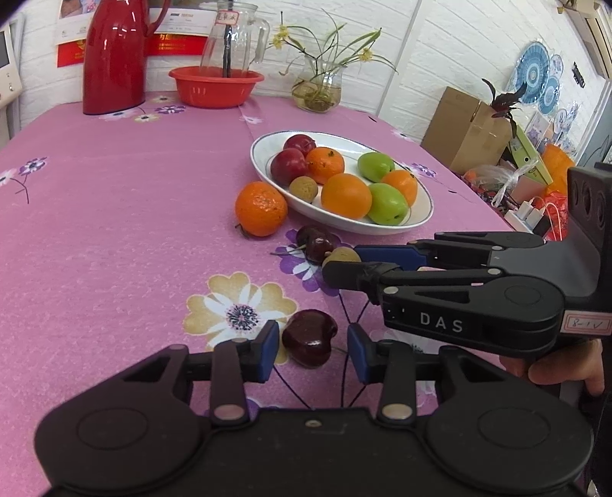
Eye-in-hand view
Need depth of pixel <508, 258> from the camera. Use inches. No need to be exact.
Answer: 5 inches
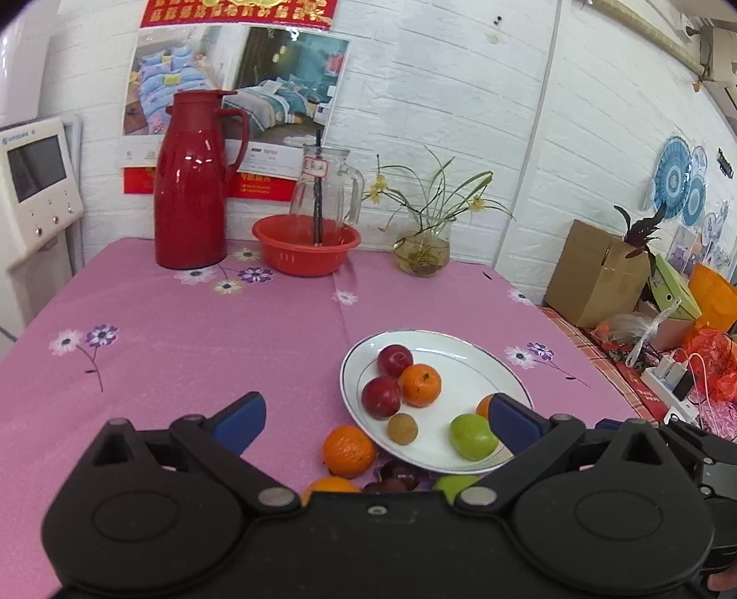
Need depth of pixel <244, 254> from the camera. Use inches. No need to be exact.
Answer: 23 inches
